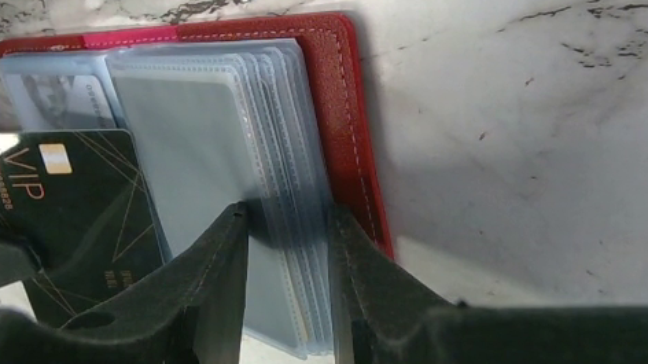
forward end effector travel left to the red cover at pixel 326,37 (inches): 0.8
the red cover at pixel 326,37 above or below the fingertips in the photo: above
